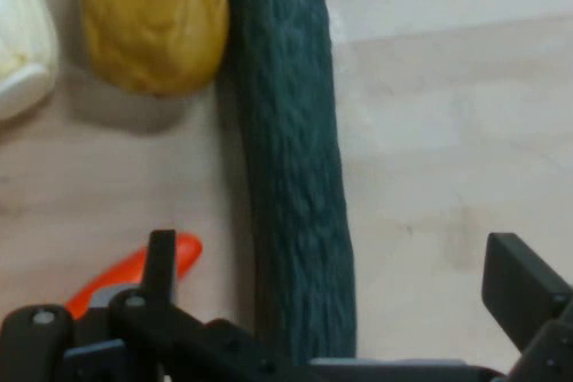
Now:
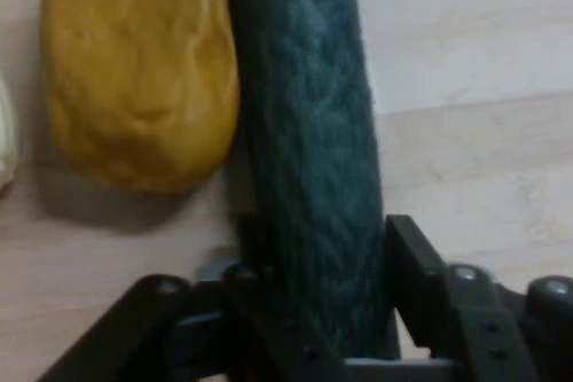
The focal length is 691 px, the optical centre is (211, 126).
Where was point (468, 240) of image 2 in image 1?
[411, 139]
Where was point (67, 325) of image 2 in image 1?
[95, 202]
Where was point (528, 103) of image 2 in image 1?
[463, 34]
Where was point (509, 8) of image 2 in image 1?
out of view
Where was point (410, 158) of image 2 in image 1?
[367, 77]
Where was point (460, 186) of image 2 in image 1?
[406, 98]
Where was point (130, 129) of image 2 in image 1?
[145, 38]
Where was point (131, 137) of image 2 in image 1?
[146, 44]
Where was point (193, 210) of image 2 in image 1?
[194, 116]
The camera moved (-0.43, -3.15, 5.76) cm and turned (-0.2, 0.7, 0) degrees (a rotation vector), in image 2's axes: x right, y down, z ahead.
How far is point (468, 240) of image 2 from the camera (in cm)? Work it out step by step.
Same point in image 1: (411, 139)
Lens distortion: small
With the camera's turn undone = (411, 139) rotated by (0.2, -0.7, 0) degrees = (402, 137)
Parallax in y = 137 − 240 = -103 px
Pixels from centre = 137 − 126 = 11 px
Depth = (focal length × move down − pixels from centre × move ahead) ÷ parallax = (691 × (-3.15) − 11 × 5.76) ÷ (-103) = (-2176.65 − 63.36) ÷ (-103) = -2240.01 ÷ (-103) = 21.7 cm
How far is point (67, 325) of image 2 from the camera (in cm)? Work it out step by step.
Same point in image 1: (95, 202)
Lens distortion: small
With the camera's turn undone = (95, 202) rotated by (0.2, -0.7, 0) degrees = (86, 200)
Parallax in y = 200 − 325 = -125 px
Pixels from centre = 200 − 126 = 74 px
Depth = (focal length × move down − pixels from centre × move ahead) ÷ parallax = (691 × (-3.15) − 74 × 5.76) ÷ (-125) = (-2176.65 − 426.24) ÷ (-125) = -2602.89 ÷ (-125) = 20.8 cm
